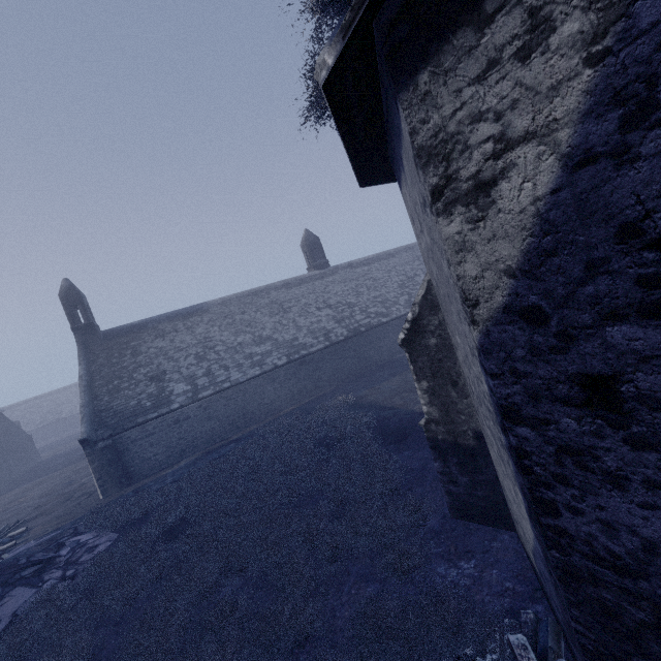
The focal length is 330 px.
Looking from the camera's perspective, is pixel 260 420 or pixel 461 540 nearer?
pixel 461 540

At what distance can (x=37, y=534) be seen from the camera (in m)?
15.1

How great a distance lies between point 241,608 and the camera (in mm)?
6348

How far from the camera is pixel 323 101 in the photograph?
341 cm

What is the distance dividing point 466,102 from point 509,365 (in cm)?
212

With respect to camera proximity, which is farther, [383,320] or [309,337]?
[383,320]

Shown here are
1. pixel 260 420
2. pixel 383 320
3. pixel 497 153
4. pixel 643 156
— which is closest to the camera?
pixel 643 156

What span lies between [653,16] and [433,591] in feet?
23.4

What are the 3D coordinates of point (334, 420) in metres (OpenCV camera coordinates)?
(0.17, 4.15, 15.19)

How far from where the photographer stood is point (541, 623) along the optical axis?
442 centimetres

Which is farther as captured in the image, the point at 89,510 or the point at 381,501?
the point at 89,510

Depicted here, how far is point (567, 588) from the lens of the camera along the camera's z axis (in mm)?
3154

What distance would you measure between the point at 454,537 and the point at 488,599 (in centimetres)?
142

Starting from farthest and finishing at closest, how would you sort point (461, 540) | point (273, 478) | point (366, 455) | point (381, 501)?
point (273, 478)
point (366, 455)
point (381, 501)
point (461, 540)

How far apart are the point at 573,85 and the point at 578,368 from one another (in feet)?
5.96

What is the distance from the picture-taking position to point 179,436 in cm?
1886

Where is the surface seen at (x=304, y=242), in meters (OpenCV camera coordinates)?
(-2.47, -8.27, 30.97)

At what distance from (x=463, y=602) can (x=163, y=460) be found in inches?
705

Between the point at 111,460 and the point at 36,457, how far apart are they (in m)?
31.0

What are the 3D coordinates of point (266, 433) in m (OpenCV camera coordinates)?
(-3.29, 5.32, 17.09)

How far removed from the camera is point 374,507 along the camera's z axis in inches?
305

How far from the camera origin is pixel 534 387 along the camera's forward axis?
2762 mm

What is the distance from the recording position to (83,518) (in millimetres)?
14016
